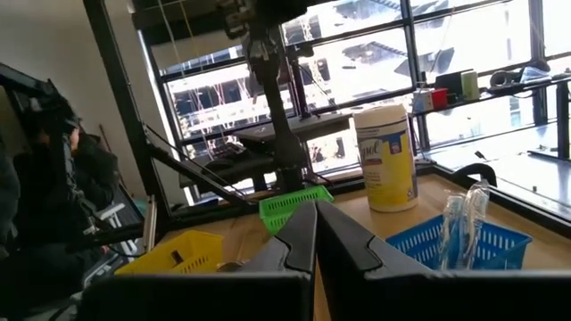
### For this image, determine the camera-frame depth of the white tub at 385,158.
It's about 55.9cm away.

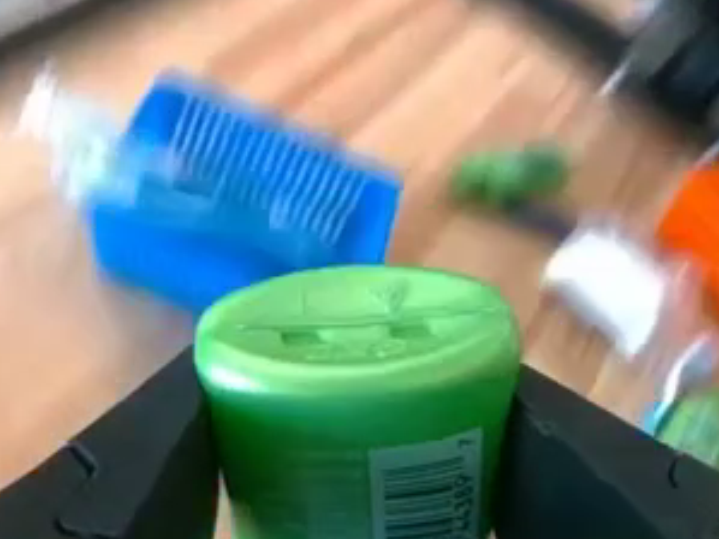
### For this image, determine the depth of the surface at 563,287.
It's about 54.1cm away.

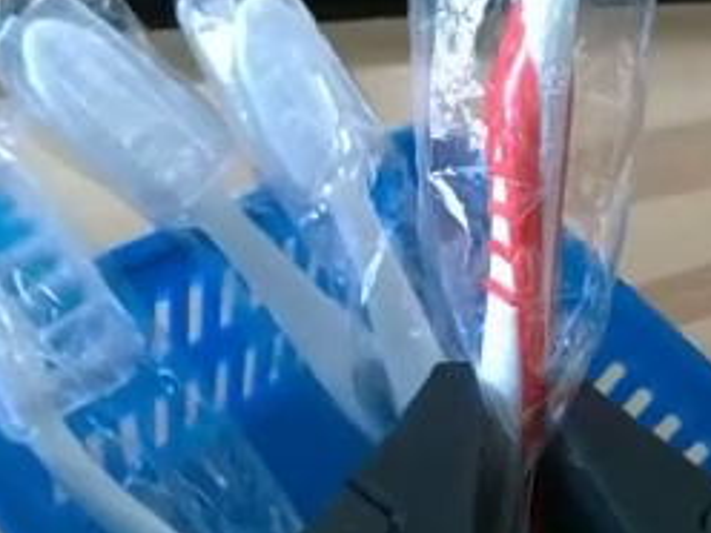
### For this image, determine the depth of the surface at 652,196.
It's about 29.9cm away.

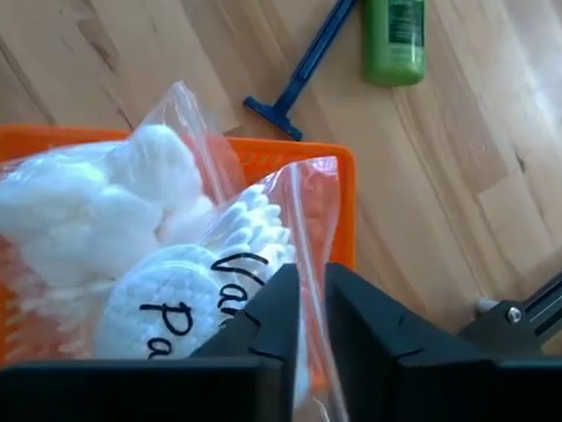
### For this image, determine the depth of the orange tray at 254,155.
It's about 16.0cm away.

